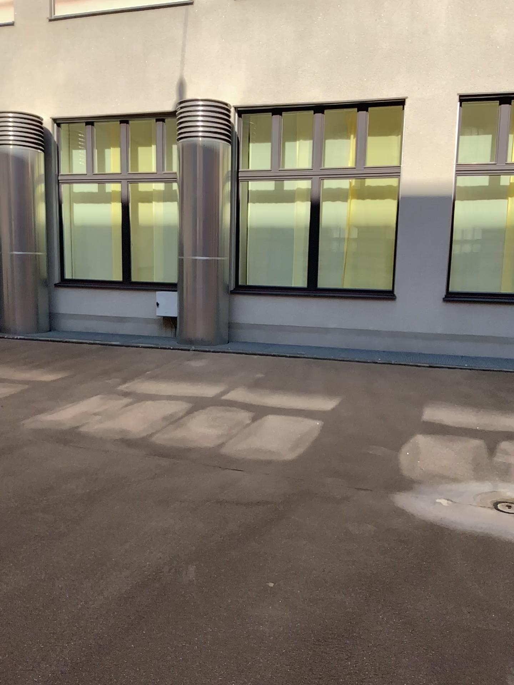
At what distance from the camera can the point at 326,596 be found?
2.50m

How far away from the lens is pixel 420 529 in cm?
321

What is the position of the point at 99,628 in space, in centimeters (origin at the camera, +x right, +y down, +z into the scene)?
(-62, 112, 223)

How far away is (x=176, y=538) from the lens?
2.98m

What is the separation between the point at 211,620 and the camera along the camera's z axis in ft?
7.57

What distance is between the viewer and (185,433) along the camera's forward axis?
15.4 feet

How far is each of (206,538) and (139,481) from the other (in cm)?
86

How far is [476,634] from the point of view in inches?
89.7

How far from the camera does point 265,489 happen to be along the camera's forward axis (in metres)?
3.67

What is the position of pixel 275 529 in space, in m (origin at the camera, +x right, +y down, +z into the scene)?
(0.10, 1.03, 3.12)

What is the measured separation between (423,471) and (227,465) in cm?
138

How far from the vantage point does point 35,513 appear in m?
3.19

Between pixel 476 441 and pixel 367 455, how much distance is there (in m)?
0.94

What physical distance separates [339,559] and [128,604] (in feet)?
3.43

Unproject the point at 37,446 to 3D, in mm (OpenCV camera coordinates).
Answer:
(-1639, 791, 4262)

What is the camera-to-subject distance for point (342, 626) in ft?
7.54
